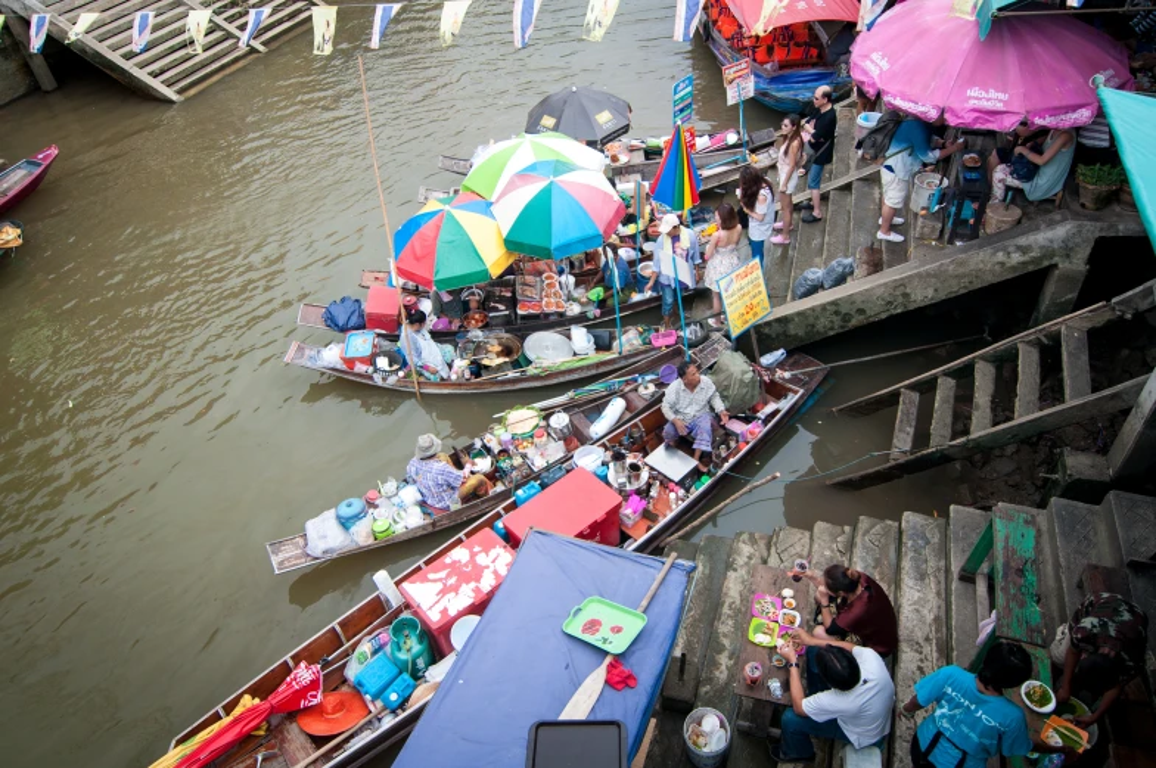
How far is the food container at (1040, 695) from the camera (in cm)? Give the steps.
Edge pixels: (1020, 696), (1055, 696)
Physical size: about 22.1 cm
Size in pixels = 1055 - 1020 = 35 px
Focal length: about 720 px
Depth = focal length * physical size / size in pixels = 720 * 22.1 / 35 = 454.6 cm
